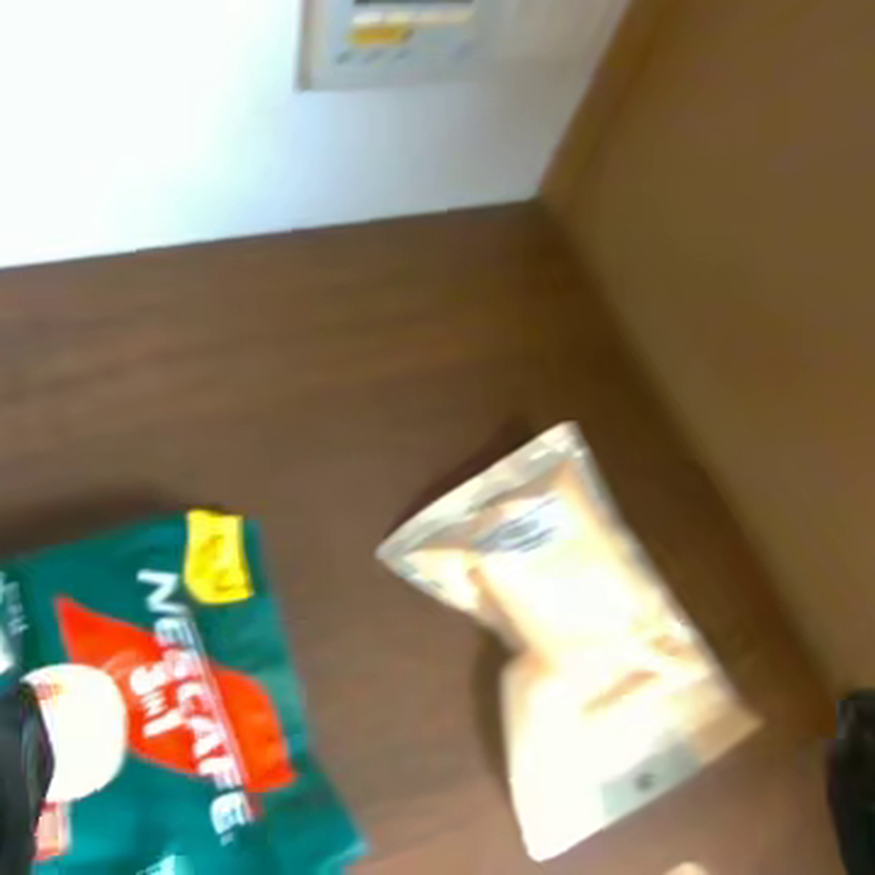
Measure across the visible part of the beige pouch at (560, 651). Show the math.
True span ~ 21.9 cm
Edge pixels: (458, 487), (653, 801)
Span in the image = sqrt((653 - 458)**2 + (801 - 487)**2) = 370 px
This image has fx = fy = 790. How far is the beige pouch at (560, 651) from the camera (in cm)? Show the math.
Depth = focal length * true span / span in the image = 790 * 21.9 / 370 = 46.8 cm
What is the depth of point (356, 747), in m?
0.436
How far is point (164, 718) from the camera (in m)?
0.347
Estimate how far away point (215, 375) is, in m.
0.542
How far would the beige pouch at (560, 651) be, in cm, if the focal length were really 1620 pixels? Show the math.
Depth = focal length * true span / span in the image = 1620 * 21.9 / 370 = 95.9 cm
